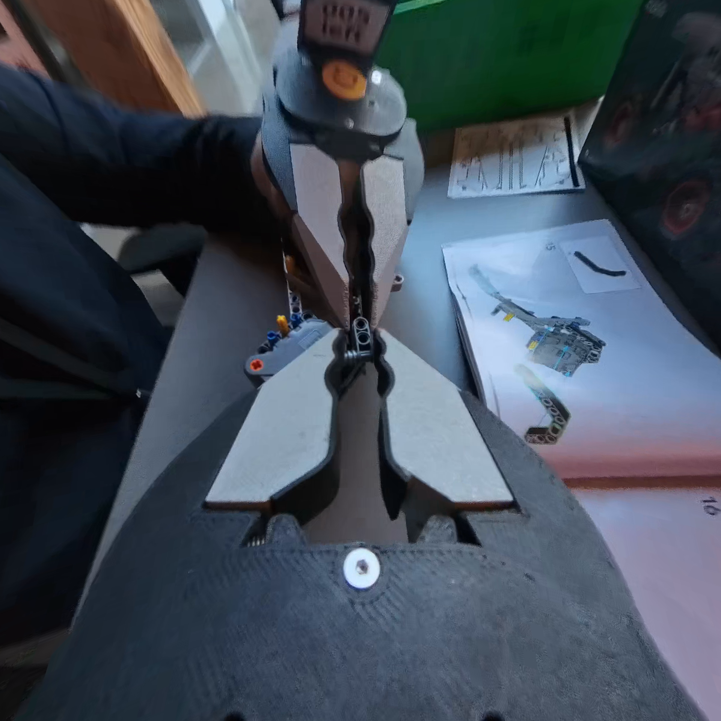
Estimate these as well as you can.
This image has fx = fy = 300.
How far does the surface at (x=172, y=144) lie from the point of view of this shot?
It's about 0.272 m away.

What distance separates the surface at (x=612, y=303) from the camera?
Close to 0.199 m.

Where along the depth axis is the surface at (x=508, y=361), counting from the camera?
0.170 m or so.

